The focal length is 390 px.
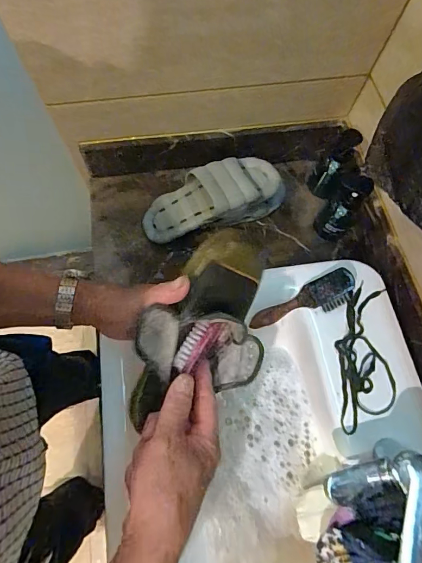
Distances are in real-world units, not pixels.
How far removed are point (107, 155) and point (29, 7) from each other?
12.27 inches

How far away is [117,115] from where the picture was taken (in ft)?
2.130

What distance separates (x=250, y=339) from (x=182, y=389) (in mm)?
90

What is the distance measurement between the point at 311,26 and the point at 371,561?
686mm

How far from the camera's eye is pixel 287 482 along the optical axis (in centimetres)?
64.7

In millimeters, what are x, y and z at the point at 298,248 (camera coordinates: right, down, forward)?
(178, -75, 785)

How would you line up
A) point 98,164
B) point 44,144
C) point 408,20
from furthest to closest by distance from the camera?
point 98,164, point 44,144, point 408,20

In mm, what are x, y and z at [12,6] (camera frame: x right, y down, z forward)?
(-253, -348, 429)

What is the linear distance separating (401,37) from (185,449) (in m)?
0.685

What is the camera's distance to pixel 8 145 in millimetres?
684

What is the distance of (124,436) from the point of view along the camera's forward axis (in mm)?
703

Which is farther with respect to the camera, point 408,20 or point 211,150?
point 211,150

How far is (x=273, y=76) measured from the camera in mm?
622

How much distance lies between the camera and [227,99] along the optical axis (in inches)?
25.83

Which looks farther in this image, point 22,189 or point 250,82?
point 22,189

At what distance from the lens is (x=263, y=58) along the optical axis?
58.5 centimetres

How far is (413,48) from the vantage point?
0.605 metres

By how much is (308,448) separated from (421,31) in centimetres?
69.7

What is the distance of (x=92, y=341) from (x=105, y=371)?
2.832ft

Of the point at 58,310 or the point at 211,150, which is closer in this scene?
the point at 58,310

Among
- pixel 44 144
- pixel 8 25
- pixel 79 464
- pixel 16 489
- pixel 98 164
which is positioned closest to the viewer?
pixel 16 489

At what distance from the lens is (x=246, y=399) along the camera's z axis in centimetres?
67.7

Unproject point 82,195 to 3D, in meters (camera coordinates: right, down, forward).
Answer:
(-0.267, -0.184, 0.786)
